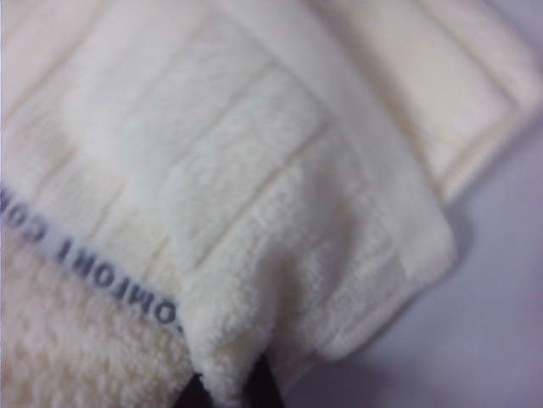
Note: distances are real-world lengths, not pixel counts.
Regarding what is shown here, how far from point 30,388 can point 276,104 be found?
9.6 centimetres

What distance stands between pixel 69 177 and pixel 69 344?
4.4cm

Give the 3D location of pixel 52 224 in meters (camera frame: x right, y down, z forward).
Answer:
(-0.061, 0.006, 0.106)

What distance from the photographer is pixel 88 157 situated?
109mm

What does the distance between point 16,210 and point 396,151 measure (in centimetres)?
10.7

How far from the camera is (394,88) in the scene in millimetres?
115

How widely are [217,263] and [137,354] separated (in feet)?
0.099

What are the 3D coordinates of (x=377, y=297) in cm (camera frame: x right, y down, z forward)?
(2.8, 2.6, 10.6)

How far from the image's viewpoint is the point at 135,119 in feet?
0.358

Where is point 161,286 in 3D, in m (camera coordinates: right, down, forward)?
(-0.030, 0.022, 0.101)

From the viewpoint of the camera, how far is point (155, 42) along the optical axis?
113mm

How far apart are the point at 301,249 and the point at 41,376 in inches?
2.84

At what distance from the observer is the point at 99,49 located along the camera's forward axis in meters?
0.115

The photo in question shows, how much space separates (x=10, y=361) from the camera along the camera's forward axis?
0.097 meters

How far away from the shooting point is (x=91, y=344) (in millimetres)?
98

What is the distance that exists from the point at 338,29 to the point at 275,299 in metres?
0.080

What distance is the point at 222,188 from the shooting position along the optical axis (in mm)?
102

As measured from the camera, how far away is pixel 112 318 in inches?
3.94
